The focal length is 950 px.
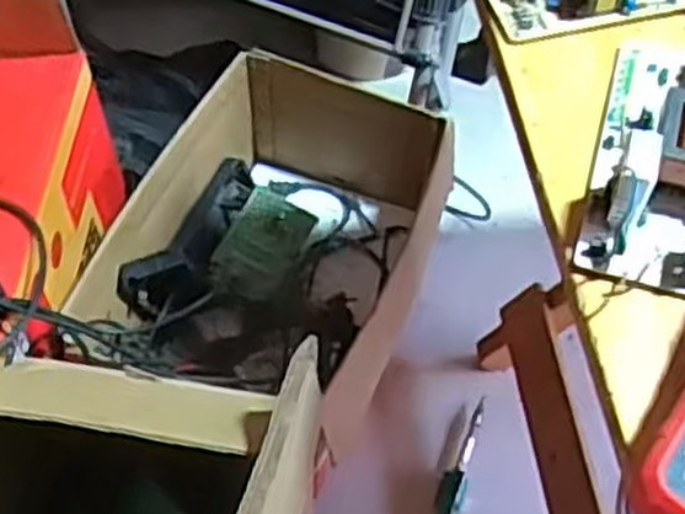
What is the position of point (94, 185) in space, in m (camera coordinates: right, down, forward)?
(-0.256, -0.074, 0.989)

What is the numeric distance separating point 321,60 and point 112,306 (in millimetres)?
530

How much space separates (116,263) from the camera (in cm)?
91.9

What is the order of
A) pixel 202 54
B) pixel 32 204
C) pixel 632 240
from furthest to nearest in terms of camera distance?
1. pixel 202 54
2. pixel 32 204
3. pixel 632 240

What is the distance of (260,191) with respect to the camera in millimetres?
1085

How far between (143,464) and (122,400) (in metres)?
0.126

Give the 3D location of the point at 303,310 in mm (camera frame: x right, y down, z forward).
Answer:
(-41, 56, 1002)

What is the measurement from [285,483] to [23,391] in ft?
0.640

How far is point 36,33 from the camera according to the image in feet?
2.978

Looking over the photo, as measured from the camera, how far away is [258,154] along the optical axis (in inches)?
45.29

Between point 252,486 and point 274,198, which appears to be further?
point 274,198

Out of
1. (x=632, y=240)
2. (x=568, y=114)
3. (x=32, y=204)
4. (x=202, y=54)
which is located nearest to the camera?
(x=632, y=240)

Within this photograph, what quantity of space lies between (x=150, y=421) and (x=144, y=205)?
1.154 ft

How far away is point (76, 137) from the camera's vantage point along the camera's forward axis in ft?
2.976

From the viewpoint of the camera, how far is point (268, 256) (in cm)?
103.0

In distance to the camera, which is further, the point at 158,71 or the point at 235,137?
the point at 158,71

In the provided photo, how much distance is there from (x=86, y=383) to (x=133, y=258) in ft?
0.904

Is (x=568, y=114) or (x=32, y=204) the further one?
(x=32, y=204)

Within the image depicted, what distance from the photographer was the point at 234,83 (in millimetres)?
1032

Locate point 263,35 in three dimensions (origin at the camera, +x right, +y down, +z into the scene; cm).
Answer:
(-10.1, -28.5, 122.7)

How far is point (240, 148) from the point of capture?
3.583 ft

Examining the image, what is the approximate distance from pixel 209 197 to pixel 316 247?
0.130 meters

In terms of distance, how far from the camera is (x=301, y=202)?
1100mm
